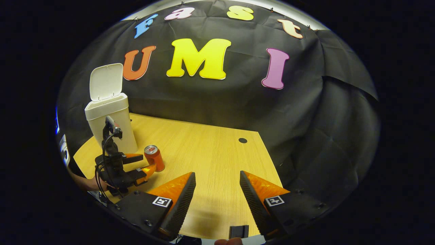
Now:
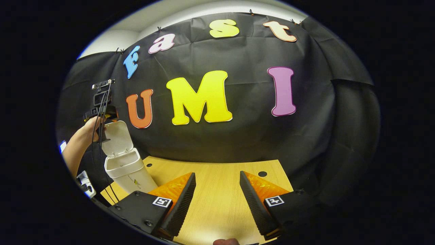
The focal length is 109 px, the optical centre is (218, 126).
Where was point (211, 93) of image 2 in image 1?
[212, 54]
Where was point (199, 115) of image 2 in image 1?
[195, 70]
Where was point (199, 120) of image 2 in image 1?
[194, 74]
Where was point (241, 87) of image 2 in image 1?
[240, 56]
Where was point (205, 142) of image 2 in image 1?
[192, 98]
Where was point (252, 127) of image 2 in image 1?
[240, 91]
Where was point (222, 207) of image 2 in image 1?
[200, 164]
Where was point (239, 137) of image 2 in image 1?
[226, 98]
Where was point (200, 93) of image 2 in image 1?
[202, 52]
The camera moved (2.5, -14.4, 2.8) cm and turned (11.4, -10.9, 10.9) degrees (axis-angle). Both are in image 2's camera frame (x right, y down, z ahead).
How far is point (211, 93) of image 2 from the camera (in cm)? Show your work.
In image 1: (212, 54)
Lens distortion: too large to triangulate
Estimated depth ≈ 52.4 cm
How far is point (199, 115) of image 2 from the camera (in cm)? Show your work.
In image 1: (195, 70)
Lens distortion: too large to triangulate
Estimated depth ≈ 56.6 cm
